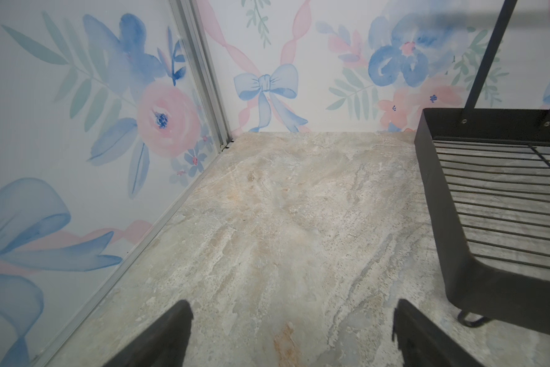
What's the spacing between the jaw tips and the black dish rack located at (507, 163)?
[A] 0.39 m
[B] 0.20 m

A

